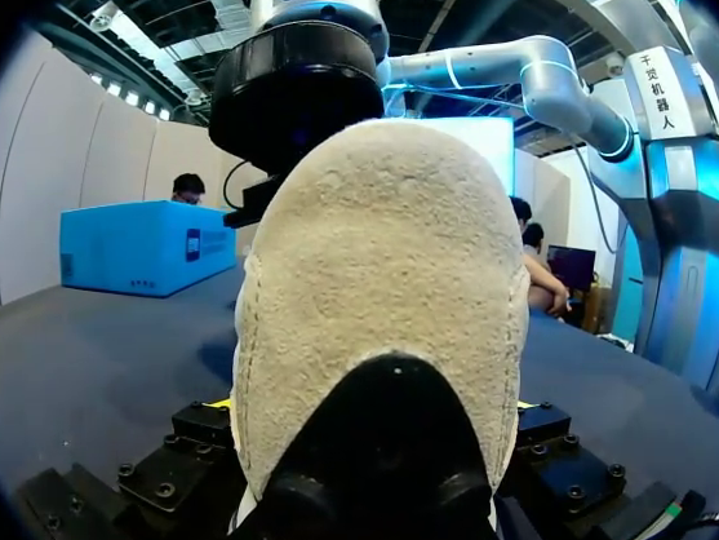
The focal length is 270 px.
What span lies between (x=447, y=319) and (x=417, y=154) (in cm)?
4.5

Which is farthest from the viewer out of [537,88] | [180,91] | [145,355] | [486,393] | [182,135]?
[180,91]

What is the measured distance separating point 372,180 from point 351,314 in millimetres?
35

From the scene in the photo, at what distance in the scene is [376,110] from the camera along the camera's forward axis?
0.289 feet

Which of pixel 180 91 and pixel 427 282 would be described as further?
pixel 180 91

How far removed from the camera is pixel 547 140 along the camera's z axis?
282.6 centimetres

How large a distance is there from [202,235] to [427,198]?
50.1 centimetres

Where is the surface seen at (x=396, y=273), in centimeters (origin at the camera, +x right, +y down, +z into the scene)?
(0.9, 0.1, 6.4)

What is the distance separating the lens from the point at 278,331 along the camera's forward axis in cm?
6.4

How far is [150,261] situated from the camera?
314mm

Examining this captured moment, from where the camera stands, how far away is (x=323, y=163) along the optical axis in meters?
0.072

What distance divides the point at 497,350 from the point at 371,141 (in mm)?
65

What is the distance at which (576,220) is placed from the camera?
238.4 cm

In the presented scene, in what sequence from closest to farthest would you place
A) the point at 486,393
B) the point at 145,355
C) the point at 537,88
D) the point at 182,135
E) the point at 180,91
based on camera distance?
1. the point at 486,393
2. the point at 145,355
3. the point at 537,88
4. the point at 182,135
5. the point at 180,91

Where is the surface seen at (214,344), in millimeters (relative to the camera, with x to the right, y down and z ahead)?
(-132, 65, 216)

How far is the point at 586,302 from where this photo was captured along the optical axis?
1.914 m

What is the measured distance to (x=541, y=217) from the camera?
226.0cm

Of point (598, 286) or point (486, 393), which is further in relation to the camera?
point (598, 286)

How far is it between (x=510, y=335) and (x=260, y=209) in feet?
0.431

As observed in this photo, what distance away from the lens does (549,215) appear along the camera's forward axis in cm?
230.4

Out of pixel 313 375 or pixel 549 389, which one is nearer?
pixel 313 375

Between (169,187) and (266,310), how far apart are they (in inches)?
107.64

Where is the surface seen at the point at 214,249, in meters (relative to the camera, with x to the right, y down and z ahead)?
(-0.311, -0.046, 0.529)
